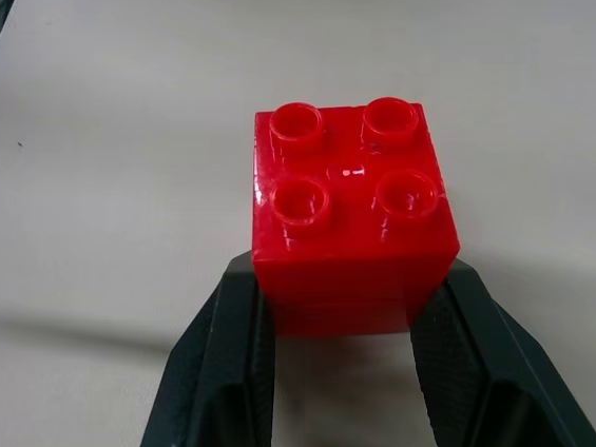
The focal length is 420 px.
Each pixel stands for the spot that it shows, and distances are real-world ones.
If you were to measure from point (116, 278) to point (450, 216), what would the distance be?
0.252ft

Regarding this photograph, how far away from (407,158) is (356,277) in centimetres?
2.3

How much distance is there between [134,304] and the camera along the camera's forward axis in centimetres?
9.7

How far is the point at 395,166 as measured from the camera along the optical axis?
0.072m

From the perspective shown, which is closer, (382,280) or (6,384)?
(382,280)

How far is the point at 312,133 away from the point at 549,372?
5.2 cm

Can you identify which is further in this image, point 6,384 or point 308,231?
point 6,384

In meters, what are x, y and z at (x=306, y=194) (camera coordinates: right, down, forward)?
(0.001, -0.005, 0.069)

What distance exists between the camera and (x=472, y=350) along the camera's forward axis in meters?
0.063

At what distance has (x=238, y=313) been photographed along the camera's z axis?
6.8 centimetres

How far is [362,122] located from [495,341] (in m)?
0.043

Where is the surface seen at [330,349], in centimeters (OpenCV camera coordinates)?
(0.7, 2.6, 8.6)

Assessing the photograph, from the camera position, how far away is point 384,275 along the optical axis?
7.0 centimetres

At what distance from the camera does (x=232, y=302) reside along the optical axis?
70 millimetres

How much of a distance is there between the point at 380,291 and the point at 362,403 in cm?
2.4

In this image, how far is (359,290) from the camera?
0.245 ft

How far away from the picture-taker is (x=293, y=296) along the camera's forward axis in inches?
2.98

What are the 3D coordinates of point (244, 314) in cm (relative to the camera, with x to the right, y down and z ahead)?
(-0.9, 1.5, 6.8)

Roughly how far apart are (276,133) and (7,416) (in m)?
0.083

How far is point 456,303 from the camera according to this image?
69 mm
